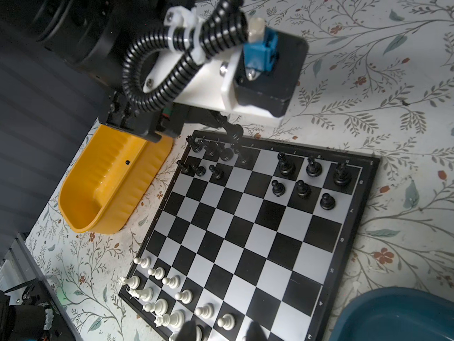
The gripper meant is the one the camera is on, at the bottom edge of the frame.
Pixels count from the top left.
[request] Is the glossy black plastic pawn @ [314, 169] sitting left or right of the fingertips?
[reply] Right, as far as I can tell.
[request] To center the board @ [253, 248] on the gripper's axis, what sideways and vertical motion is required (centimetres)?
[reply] The gripper should go 4.1 cm to the right and 9.2 cm down.
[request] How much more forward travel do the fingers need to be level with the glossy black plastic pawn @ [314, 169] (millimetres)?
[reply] Roughly 195 mm.
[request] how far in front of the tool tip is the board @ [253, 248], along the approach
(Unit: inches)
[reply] Something like 6.7 in.
